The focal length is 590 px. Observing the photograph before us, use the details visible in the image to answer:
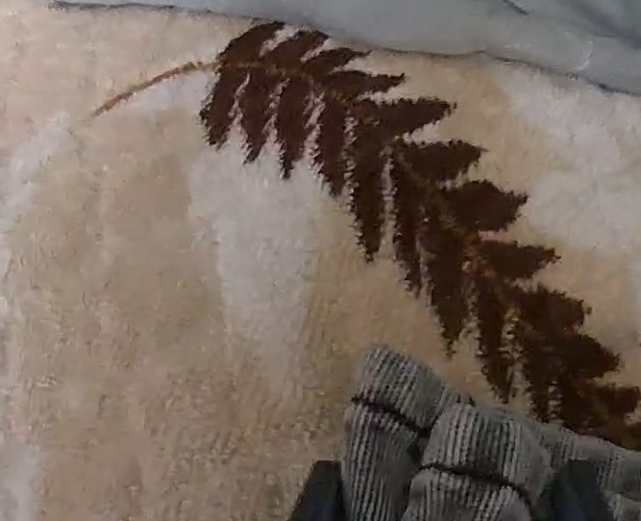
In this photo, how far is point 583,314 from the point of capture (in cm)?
12.9

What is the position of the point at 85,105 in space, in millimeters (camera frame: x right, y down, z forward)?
(-74, -48, 169)

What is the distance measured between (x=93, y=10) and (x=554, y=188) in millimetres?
176

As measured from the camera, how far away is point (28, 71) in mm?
180

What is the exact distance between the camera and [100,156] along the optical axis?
15.7 centimetres

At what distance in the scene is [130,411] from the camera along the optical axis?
0.390 feet

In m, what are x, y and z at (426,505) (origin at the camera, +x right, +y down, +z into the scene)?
(0.019, 0.046, 0.104)

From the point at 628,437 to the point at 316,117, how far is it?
0.383 ft

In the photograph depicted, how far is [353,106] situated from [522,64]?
0.198ft

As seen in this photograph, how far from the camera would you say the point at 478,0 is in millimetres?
177

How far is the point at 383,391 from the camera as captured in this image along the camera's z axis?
4.51 inches

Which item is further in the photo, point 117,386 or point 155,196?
point 155,196

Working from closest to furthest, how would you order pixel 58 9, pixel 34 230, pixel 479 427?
pixel 479 427 < pixel 34 230 < pixel 58 9

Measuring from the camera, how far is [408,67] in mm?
176

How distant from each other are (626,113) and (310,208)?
106mm

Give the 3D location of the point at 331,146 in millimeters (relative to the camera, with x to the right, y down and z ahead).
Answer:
(2, -31, 158)

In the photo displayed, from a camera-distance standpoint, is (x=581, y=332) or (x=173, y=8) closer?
(x=581, y=332)

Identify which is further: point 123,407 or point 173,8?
point 173,8

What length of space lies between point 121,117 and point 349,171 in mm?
71

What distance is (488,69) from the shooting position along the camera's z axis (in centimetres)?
17.7

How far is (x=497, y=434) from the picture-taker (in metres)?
0.108

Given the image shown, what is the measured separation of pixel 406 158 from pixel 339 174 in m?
0.019

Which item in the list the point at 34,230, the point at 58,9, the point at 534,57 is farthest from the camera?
the point at 58,9
